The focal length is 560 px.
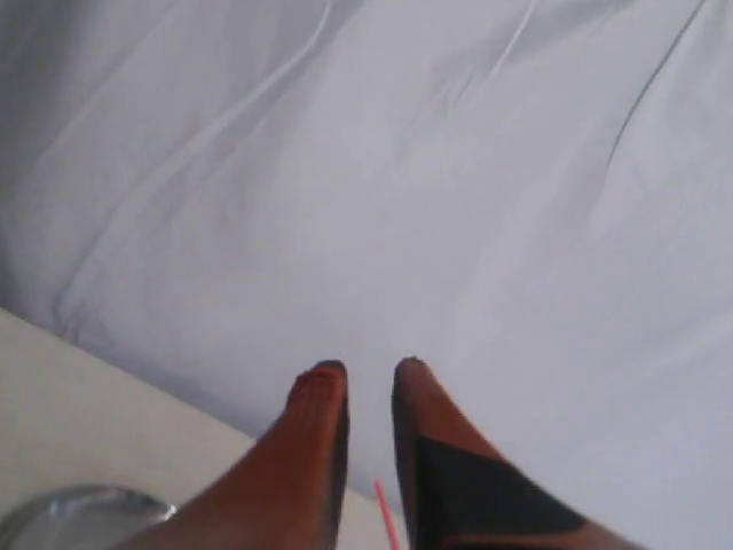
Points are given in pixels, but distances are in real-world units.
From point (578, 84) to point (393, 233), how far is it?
29.4 cm

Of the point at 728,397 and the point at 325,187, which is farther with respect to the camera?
the point at 728,397

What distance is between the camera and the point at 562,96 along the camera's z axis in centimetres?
70.8

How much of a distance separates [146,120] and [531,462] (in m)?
0.859

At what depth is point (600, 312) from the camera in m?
0.908

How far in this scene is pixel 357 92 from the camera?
65.4 centimetres

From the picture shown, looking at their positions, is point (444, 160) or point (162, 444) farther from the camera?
point (444, 160)

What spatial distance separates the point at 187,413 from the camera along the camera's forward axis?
0.725m

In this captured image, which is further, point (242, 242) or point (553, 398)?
point (553, 398)

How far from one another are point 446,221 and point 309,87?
25.6 cm

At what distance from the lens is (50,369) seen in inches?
23.33

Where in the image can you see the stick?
(386, 509)

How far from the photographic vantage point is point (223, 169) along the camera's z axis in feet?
2.197

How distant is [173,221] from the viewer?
68.1 centimetres

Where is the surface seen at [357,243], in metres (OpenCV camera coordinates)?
(-0.009, -0.008, 0.743)

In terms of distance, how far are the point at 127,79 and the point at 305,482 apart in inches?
24.34

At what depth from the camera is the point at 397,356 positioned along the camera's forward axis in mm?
844

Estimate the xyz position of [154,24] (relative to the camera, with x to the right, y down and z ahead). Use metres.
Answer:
(-0.216, -0.231, 0.584)
